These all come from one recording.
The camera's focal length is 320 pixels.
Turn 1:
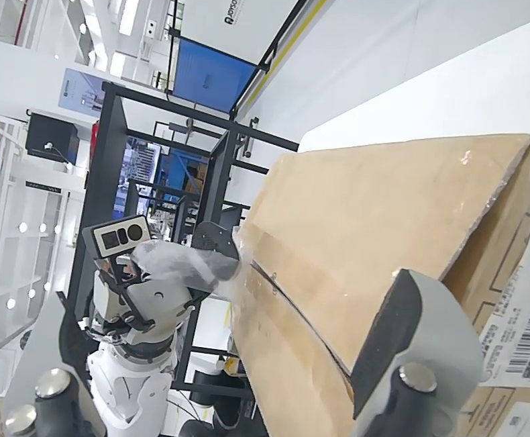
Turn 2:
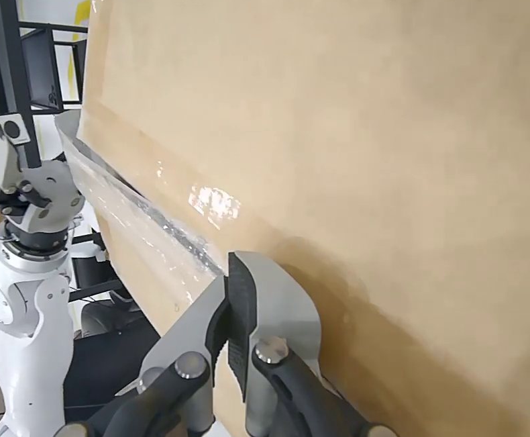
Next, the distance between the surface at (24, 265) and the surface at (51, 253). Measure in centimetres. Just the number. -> 3.0
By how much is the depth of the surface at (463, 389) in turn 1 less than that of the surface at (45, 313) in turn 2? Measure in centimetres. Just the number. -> 29.1
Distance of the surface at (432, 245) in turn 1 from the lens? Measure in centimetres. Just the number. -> 14.7
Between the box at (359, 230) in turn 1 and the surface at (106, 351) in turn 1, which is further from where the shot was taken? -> surface at (106, 351) in turn 1
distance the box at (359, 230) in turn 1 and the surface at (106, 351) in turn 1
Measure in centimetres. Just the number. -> 31.7
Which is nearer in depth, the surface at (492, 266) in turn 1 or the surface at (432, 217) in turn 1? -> surface at (492, 266) in turn 1
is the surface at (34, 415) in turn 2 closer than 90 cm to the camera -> Yes
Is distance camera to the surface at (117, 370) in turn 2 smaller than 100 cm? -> Yes
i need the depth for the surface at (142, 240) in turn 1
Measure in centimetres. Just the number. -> 35.1
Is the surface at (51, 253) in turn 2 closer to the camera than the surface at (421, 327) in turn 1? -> No
